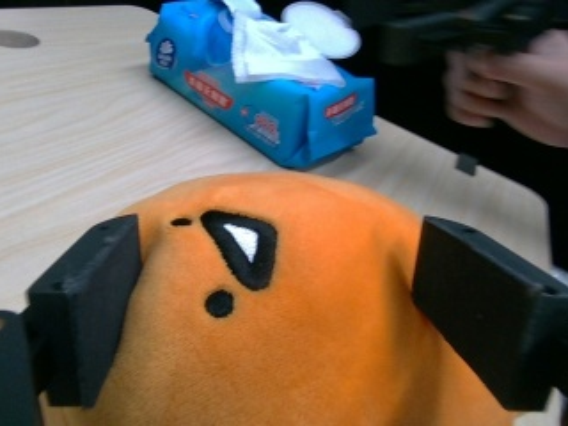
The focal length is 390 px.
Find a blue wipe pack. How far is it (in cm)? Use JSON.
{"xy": [304, 121], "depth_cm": 29.2}
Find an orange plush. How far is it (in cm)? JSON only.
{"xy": [279, 336], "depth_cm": 8.0}
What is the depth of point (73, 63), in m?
0.374
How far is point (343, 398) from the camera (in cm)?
7.8
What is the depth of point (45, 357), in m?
0.063
